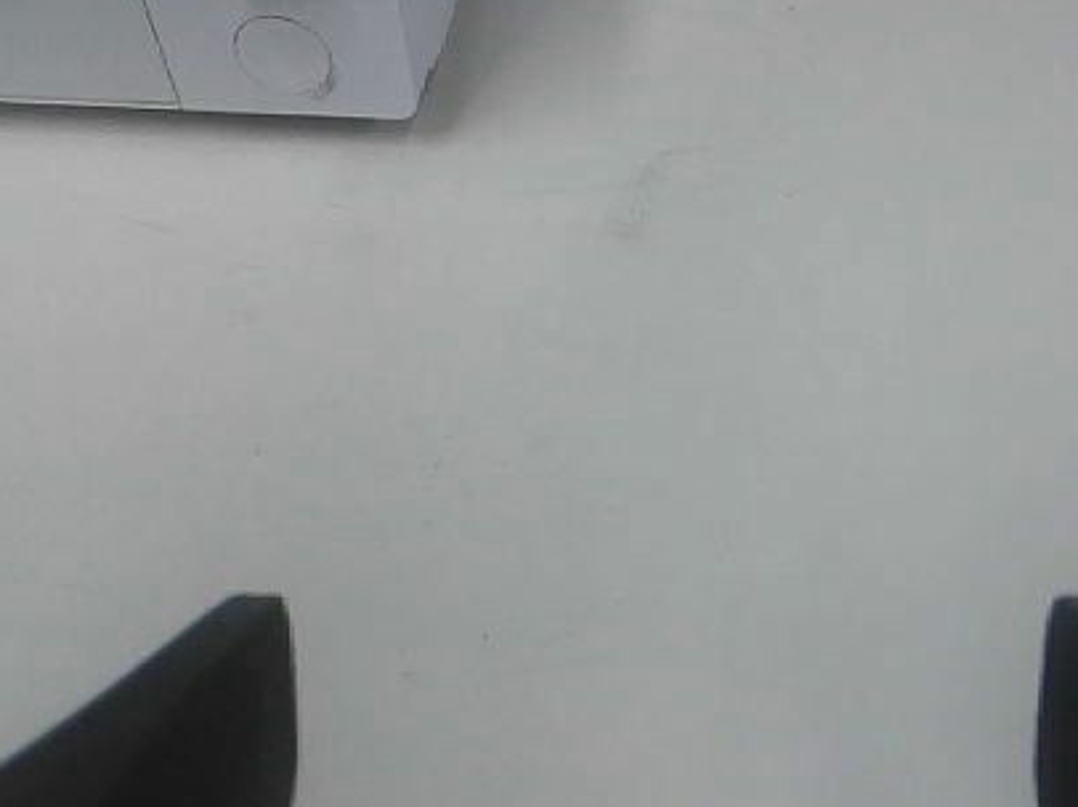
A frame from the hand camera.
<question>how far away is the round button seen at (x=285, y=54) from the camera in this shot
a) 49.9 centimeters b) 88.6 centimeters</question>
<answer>a) 49.9 centimeters</answer>
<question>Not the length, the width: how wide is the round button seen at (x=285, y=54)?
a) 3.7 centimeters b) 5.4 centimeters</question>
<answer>a) 3.7 centimeters</answer>
